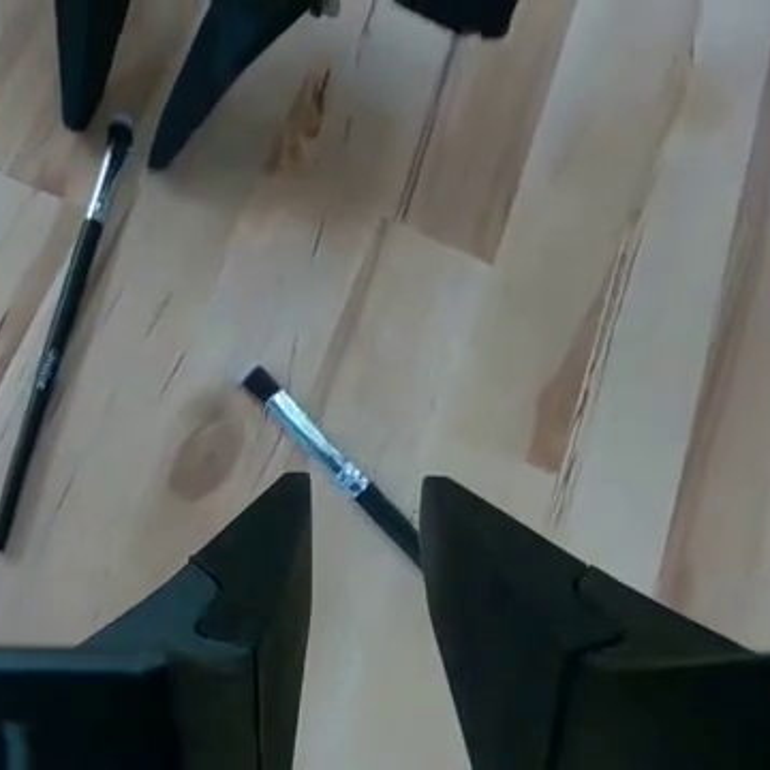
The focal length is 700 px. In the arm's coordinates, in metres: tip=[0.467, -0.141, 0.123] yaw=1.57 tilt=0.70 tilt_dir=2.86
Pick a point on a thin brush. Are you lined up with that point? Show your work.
Thin brush: at (264, 388)
Spot straight below the gripper: (270, 562)
Gap right in the picture ~ -0.004 m
Gap up in the picture ~ 0.052 m
Picture right, in the arm's axes = (cos(yaw), sin(yaw)) = (cos(1.57), sin(1.57)) = (0.001, 1.000)
Picture up, in the arm's axes = (-sin(yaw), cos(yaw)) = (-1.000, 0.001)
Move = gap right * picture right + gap up * picture up = -0.004 * (0.001, 1.000) + 0.052 * (-1.000, 0.001) = (-0.052, -0.004) m
Goal = tip + move = (0.467, -0.141) + (-0.052, -0.004) = (0.415, -0.145) m
Distance to move = sqrt((-0.052)**2 + (-0.004)**2) = 0.052 m
Lined up (within 0.02 m)? 0.052 >= 0.02, so no
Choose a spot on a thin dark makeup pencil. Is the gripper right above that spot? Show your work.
Thin dark makeup pencil: at (122, 135)
Spot straight below the gripper: (270, 562)
Gap right in the picture ~ -0.054 m
Gap up in the picture ~ 0.135 m
Picture right, in the arm's axes = (cos(yaw), sin(yaw)) = (cos(1.57), sin(1.57)) = (0.001, 1.000)
Picture up, in the arm's axes = (-sin(yaw), cos(yaw)) = (-1.000, 0.001)
Move = gap right * picture right + gap up * picture up = -0.054 * (0.001, 1.000) + 0.135 * (-1.000, 0.001) = (-0.135, -0.054) m
Goal = tip + move = (0.467, -0.141) + (-0.135, -0.054) = (0.332, -0.195) m
Distance to move = sqrt((-0.135)**2 + (-0.054)**2) = 0.145 m
Lined up (within 0.02 m)? 0.145 >= 0.02, so no
